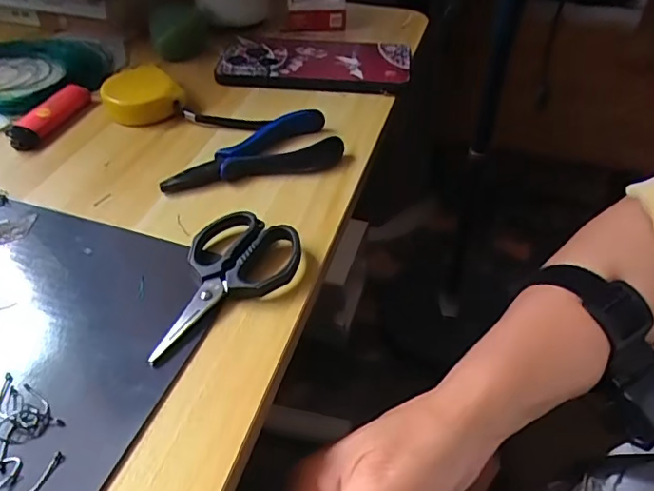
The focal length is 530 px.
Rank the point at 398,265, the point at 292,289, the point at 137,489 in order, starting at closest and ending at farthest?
the point at 137,489, the point at 292,289, the point at 398,265

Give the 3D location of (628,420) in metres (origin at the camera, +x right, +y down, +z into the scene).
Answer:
(0.171, 0.099, 0.300)

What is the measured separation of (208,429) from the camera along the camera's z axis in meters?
0.224

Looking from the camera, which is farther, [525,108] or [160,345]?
[525,108]

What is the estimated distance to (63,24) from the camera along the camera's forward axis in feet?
1.746

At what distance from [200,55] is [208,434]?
38.1 centimetres

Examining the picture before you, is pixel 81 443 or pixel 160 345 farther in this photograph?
pixel 160 345

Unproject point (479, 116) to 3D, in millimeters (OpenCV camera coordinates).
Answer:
(346, -293, 1200)

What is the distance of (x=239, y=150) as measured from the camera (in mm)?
353

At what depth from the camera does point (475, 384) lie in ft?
0.869

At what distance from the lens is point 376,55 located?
0.472 metres

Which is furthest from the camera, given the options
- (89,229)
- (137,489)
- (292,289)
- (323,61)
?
(323,61)

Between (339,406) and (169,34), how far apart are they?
2.695 feet

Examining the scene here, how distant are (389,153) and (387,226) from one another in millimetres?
294

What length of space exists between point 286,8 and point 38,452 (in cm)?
45.6

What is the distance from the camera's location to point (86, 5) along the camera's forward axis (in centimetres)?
48.3

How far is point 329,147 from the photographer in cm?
36.6

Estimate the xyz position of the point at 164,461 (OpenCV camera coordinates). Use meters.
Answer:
(-0.065, 0.086, 0.211)

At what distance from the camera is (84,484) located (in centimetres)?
20.4

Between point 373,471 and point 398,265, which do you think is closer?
point 373,471

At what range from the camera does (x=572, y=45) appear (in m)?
1.092

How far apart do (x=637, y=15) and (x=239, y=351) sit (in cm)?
138.2

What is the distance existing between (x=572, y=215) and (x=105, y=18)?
1.410 metres
